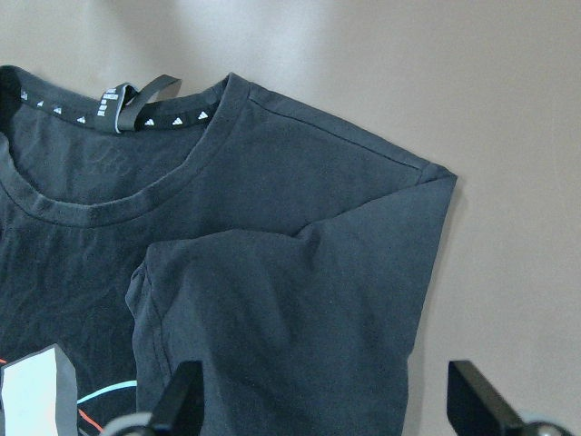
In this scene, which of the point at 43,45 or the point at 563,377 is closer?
the point at 563,377

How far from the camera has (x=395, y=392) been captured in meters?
0.220

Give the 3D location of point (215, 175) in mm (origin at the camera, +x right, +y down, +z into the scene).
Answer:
(-51, -27, 282)

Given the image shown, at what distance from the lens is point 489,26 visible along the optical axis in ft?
0.955

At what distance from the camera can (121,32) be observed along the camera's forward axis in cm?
36.0

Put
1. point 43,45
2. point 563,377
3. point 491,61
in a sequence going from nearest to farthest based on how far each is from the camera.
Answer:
point 563,377 → point 491,61 → point 43,45

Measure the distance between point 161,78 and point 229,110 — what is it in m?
0.072

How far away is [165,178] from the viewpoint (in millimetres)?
285

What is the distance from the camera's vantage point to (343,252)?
24.6cm

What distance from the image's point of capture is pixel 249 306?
9.20 inches

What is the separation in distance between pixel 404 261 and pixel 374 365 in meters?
0.060

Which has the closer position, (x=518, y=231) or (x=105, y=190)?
(x=518, y=231)

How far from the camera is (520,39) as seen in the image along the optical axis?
0.282 m

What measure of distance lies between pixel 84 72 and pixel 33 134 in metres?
0.069

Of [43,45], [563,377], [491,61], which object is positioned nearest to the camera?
[563,377]

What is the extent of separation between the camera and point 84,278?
0.902 feet

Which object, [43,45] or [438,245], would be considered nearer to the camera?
[438,245]

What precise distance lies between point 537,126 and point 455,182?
6.6cm

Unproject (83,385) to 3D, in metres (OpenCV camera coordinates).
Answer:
(-0.126, 0.102, 0.253)

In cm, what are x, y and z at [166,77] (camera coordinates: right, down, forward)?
(-9.6, -10.6, 32.1)

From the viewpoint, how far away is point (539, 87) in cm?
26.6

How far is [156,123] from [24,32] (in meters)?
0.204

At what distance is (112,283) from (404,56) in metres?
0.251
